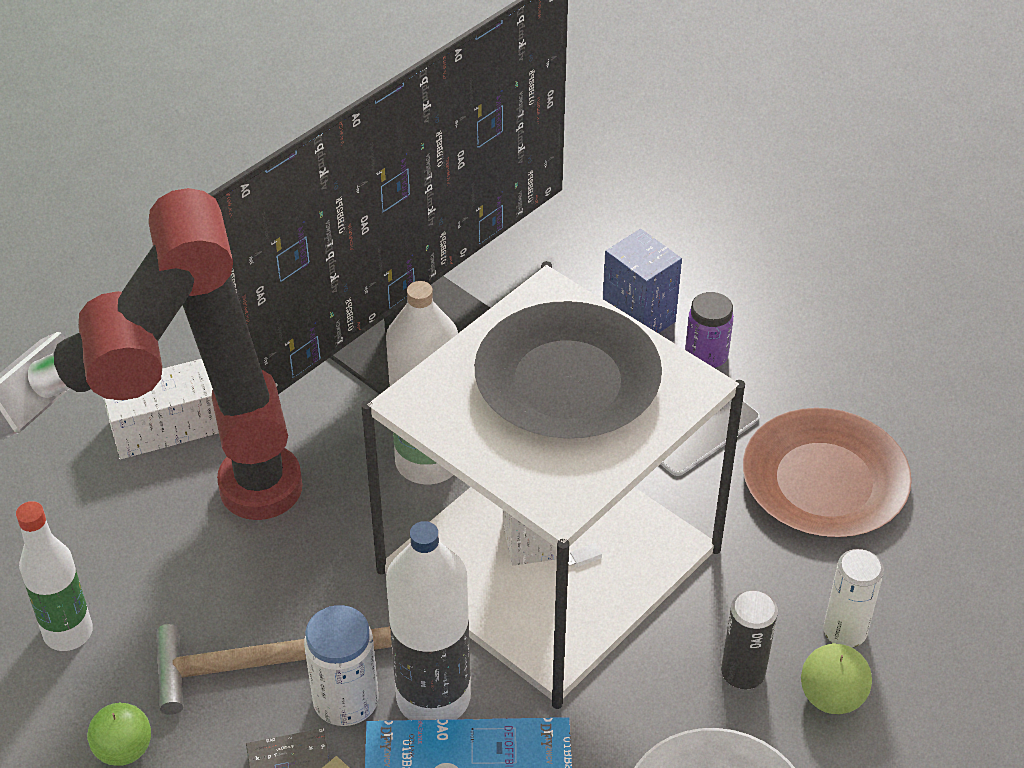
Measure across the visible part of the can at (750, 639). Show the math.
True size: about 5.2 cm
Opposite edges: (726, 635), (771, 644)
Size in pixels = sqrt((771 - 726)^2 + (644 - 635)^2) = 46 px
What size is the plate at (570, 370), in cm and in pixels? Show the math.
True size: about 21.0 cm
Opposite edges: (474, 370), (661, 370)
Size in pixels = 661 - 474 = 187 px
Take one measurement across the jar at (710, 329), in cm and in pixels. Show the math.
True size: about 6.0 cm
Opposite edges: (687, 326), (731, 332)
Size in pixels = sqrt((731 - 687)^2 + (332 - 326)^2) = 44 px
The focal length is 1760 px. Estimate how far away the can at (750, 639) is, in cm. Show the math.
Depth = focal length * true size / size in pixels = 1760 * 5.2 / 46 = 199.0 cm
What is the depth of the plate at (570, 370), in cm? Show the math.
Depth = focal length * true size / size in pixels = 1760 * 21.0 / 187 = 197.6 cm
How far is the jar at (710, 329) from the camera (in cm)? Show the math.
Depth = focal length * true size / size in pixels = 1760 * 6.0 / 44 = 240.0 cm
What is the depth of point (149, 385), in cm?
191.7
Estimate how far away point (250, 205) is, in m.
2.042
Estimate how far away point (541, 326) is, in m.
2.034
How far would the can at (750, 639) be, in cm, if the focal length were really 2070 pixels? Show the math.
Depth = focal length * true size / size in pixels = 2070 * 5.2 / 46 = 234.0 cm
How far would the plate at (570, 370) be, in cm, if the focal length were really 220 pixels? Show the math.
Depth = focal length * true size / size in pixels = 220 * 21.0 / 187 = 24.7 cm
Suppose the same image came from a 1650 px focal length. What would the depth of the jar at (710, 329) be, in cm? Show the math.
Depth = focal length * true size / size in pixels = 1650 * 6.0 / 44 = 225.0 cm
